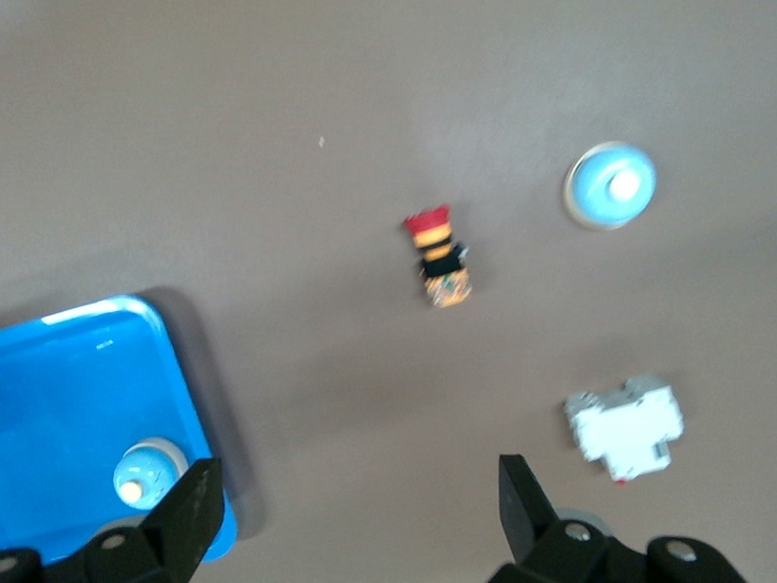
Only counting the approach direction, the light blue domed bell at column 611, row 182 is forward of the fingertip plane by 19.1 centimeters.
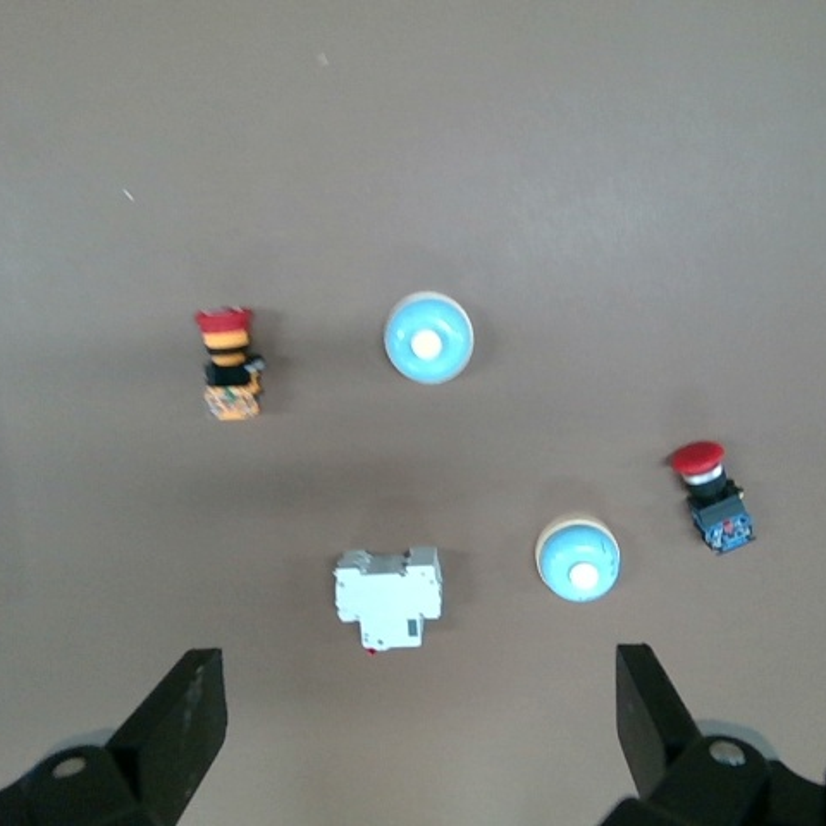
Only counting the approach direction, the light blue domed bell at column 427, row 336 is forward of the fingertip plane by 29.6 centimeters.
